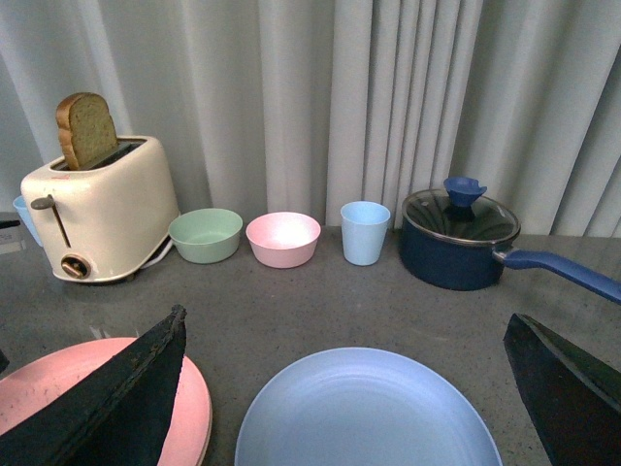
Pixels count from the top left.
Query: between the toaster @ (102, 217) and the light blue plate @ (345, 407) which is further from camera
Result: the toaster
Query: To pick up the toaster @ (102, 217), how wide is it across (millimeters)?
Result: 216 mm
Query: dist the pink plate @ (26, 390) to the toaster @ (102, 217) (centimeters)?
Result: 21.8 cm
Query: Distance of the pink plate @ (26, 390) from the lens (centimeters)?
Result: 37.7 cm
